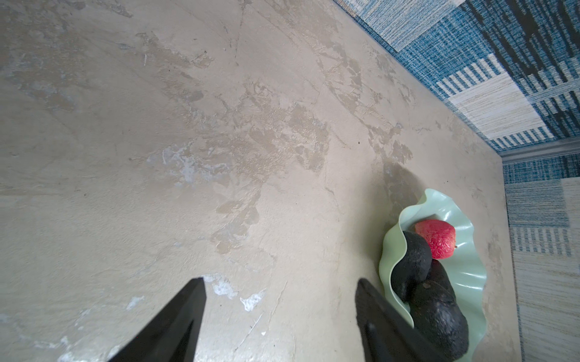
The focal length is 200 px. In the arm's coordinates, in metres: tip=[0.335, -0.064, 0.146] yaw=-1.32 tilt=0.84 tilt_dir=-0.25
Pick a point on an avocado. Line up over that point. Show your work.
Avocado: pixel (439, 319)
Going straight down, the gripper lands at: (216, 258)
Error right in the picture ≈ 0.236 m
Error up in the picture ≈ -0.069 m
Picture right, in the arm's axes = (cos(yaw), sin(yaw)) = (cos(-1.32), sin(-1.32)) = (0.248, -0.969)
Picture up, in the arm's axes = (-sin(yaw), cos(yaw)) = (0.969, 0.248)
Move = error right × picture right + error up × picture up = 0.236 × (0.248, -0.969) + (-0.069) × (0.969, 0.248) = (-0.008, -0.246) m
Target = tip + move = (0.335, -0.064) + (-0.008, -0.246) = (0.327, -0.310) m
Distance to move = √((-0.008)² + (-0.246)²) = 0.246 m
Lined up already (within 0.02 m)? 0.246 ≥ 0.02, so no
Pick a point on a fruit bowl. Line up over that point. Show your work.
Fruit bowl: pixel (436, 205)
Going straight down, the gripper lands at: (216, 258)
Error right in the picture ≈ 0.328 m
Error up in the picture ≈ 0.058 m
Picture right, in the arm's axes = (cos(yaw), sin(yaw)) = (cos(-1.32), sin(-1.32)) = (0.248, -0.969)
Picture up, in the arm's axes = (-sin(yaw), cos(yaw)) = (0.969, 0.248)
Move = error right × picture right + error up × picture up = 0.328 × (0.248, -0.969) + 0.058 × (0.969, 0.248) = (0.138, -0.303) m
Target = tip + move = (0.335, -0.064) + (0.138, -0.303) = (0.473, -0.367) m
Distance to move = √(0.138² + (-0.303)²) = 0.333 m
Lined up already (within 0.02 m)? 0.333 ≥ 0.02, so no
